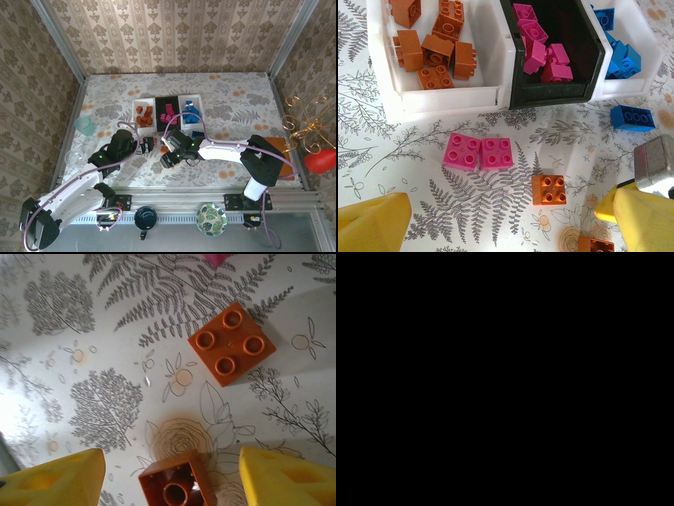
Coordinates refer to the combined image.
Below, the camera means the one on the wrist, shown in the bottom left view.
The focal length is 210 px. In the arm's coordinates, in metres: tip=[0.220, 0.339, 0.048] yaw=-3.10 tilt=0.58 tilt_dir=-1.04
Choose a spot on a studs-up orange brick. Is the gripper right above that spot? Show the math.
Studs-up orange brick: pixel (231, 344)
Where the gripper would land: (187, 441)
Error right in the picture: about 0.028 m
Error up in the picture: about 0.054 m
Picture right, in the arm's axes = (cos(yaw), sin(yaw)) = (cos(-3.10), sin(-3.10)) = (-0.999, -0.042)
Picture up, in the arm's axes = (-sin(yaw), cos(yaw)) = (0.042, -0.999)
Move = error right * picture right + error up * picture up = 0.028 * (-0.999, -0.042) + 0.054 * (0.042, -0.999) = (-0.026, -0.055) m
Target = tip + move = (0.220, 0.339) + (-0.026, -0.055) = (0.194, 0.284) m
Distance to move = sqrt((-0.026)^2 + (-0.055)^2) = 0.061 m
Lined up (within 0.02 m)? 0.061 >= 0.02, so no
